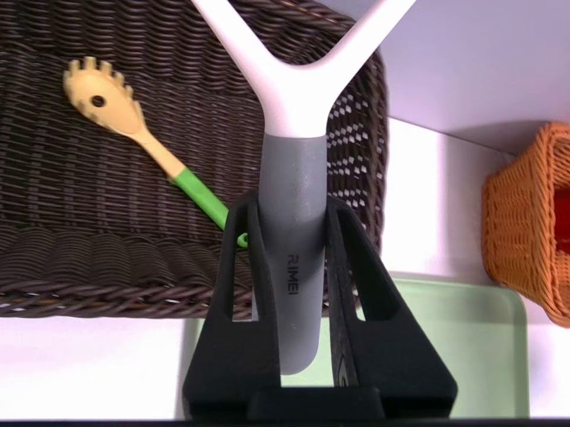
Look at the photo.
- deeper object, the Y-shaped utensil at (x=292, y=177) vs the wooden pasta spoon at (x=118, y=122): the wooden pasta spoon
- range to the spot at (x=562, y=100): 14.4 in
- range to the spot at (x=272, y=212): 5.7 in
